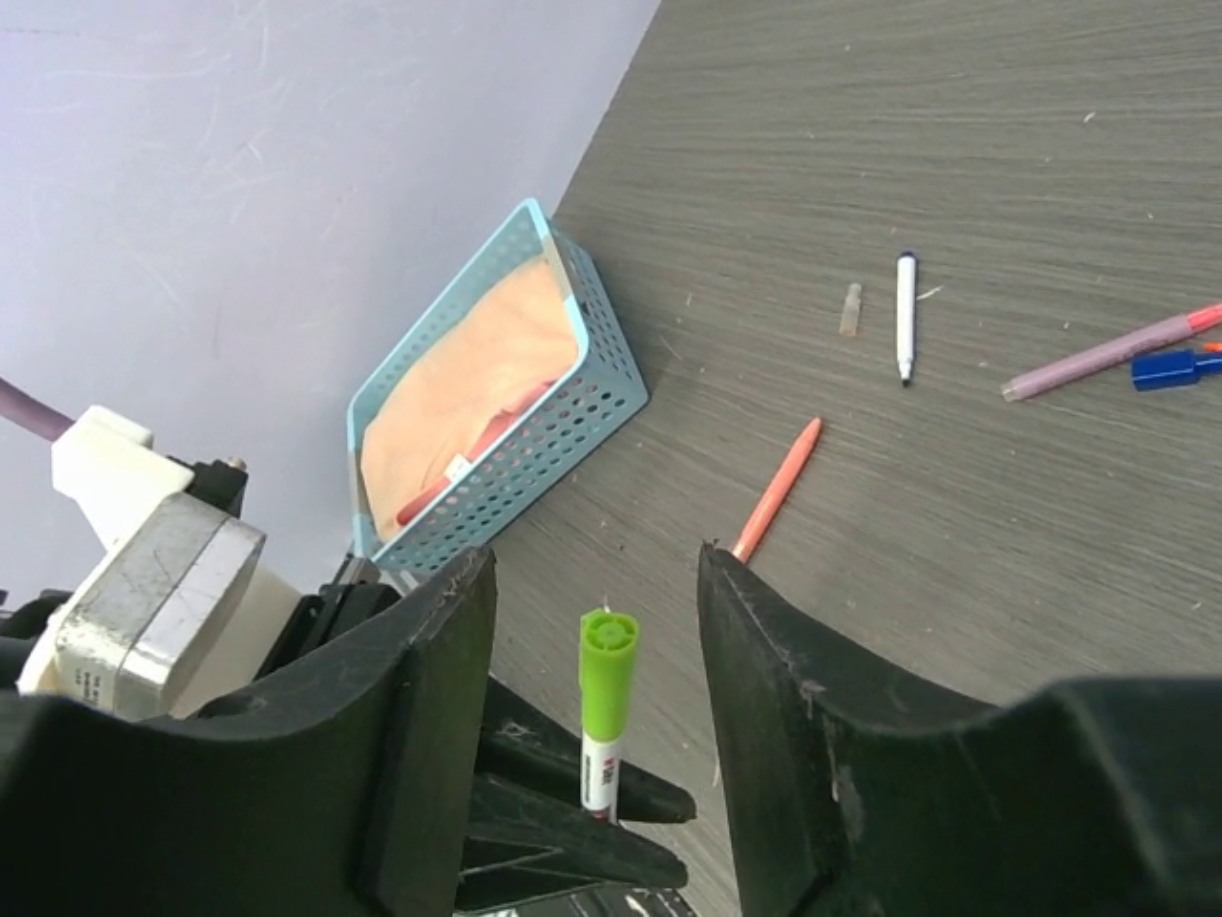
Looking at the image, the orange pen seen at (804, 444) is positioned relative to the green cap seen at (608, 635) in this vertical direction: up.
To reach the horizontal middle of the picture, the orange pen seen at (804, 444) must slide left.
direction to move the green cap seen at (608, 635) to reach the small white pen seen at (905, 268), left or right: right
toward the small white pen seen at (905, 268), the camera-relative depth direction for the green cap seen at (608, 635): farther
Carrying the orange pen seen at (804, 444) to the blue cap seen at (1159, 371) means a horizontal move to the right in the frame.
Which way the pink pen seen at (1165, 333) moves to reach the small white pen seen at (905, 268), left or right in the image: left.
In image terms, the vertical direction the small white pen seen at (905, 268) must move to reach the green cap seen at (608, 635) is down.
